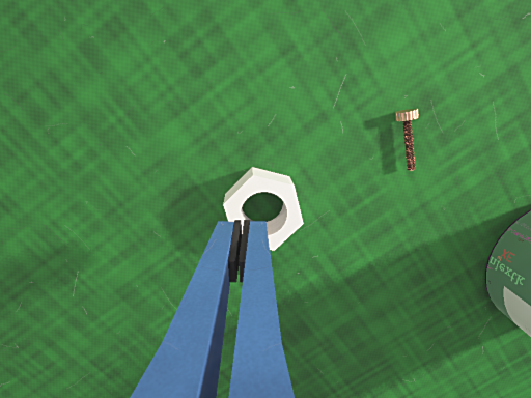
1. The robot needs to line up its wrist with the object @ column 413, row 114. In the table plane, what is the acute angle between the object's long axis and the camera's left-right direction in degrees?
78°
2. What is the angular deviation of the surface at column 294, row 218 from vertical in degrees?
90°
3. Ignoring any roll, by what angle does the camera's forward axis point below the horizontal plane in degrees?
72°
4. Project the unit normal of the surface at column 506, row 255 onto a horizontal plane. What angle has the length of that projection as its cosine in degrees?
0°
